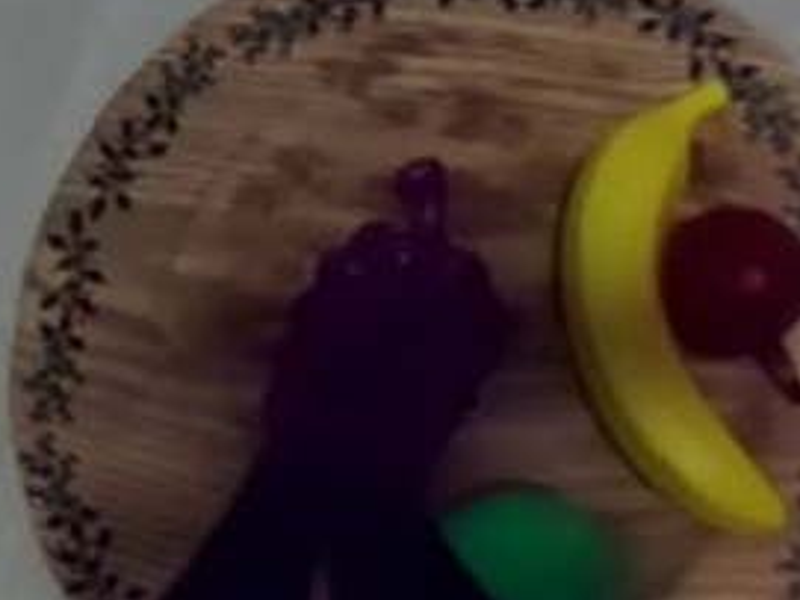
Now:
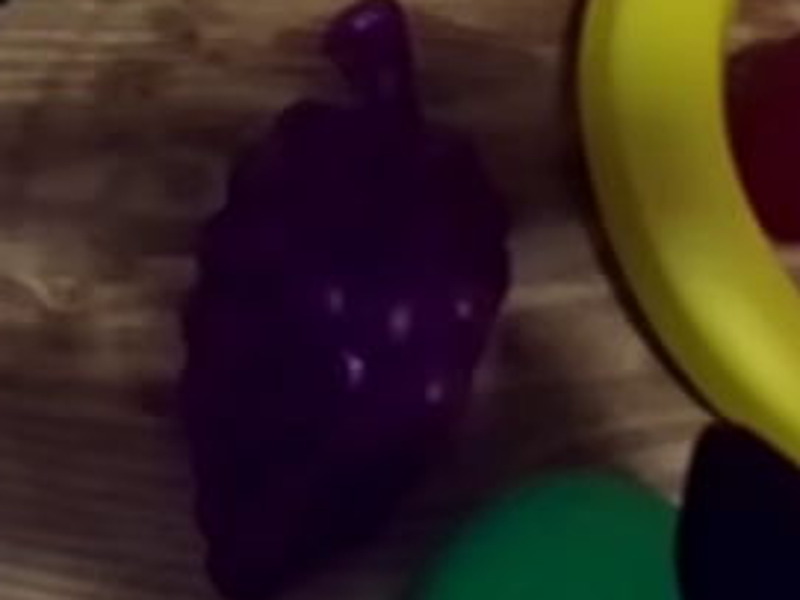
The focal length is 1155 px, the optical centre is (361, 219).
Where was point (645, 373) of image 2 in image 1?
[588, 437]
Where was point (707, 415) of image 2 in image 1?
[629, 471]
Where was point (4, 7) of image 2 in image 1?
[173, 135]
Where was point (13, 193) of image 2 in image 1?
[164, 266]
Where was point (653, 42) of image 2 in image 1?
[609, 208]
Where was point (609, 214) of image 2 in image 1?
[572, 325]
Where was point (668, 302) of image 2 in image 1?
[602, 382]
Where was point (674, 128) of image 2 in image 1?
[618, 264]
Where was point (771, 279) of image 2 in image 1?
[674, 372]
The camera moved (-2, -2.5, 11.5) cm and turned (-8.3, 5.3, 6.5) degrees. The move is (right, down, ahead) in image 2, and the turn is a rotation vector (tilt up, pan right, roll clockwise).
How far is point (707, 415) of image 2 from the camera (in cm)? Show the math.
In image 1: (629, 471)
Lens distortion: too large to triangulate
Estimated depth ≈ 25.2 cm
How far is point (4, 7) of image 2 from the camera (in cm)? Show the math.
In image 1: (173, 135)
Lens distortion: too large to triangulate
Estimated depth ≈ 27.8 cm
